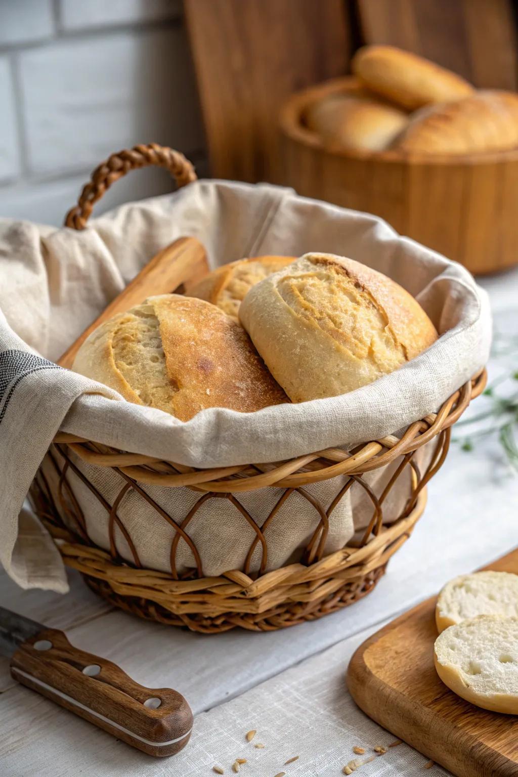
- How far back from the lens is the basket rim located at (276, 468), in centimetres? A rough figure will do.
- About 65 centimetres
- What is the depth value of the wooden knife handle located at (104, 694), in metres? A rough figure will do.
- About 0.68 metres
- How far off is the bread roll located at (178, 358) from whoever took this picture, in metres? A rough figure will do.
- About 0.72 metres
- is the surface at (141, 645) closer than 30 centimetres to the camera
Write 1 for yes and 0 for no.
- 0
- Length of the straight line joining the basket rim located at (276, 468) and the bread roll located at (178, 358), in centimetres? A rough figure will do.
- About 10 centimetres
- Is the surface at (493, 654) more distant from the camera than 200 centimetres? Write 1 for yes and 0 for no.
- 0
